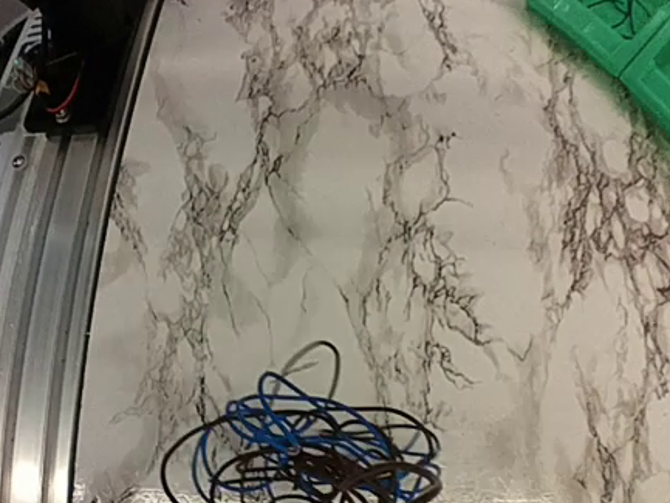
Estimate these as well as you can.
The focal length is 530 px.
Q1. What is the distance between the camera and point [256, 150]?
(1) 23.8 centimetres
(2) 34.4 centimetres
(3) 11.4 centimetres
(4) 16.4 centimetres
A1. (2)

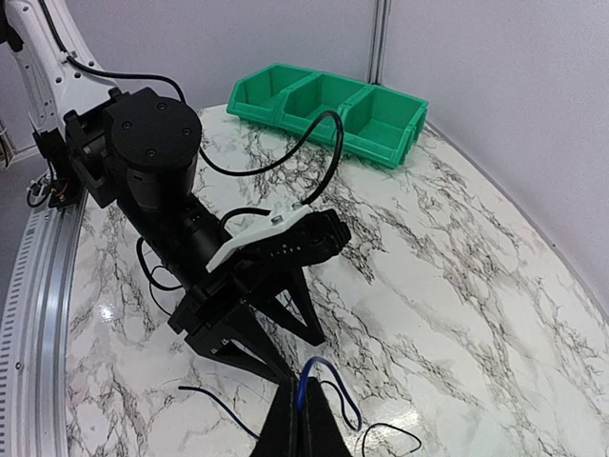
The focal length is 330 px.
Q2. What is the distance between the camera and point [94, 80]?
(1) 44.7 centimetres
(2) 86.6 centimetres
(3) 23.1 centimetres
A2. (3)

